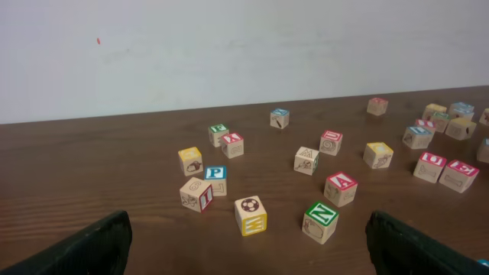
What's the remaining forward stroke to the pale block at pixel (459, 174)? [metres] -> About 0.210 m.
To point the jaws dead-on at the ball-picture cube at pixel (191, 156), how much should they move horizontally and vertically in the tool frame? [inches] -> Left: 3.3 in, then down: 4.8 in.
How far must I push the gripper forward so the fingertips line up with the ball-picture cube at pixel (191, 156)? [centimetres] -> About 25.9 cm.
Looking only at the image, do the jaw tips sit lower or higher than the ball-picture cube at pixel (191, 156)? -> Lower.
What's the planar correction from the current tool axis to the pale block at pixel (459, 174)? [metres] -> Right: 0.293 m, then down: 0.121 m.
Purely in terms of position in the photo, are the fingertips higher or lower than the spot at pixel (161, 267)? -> Higher.
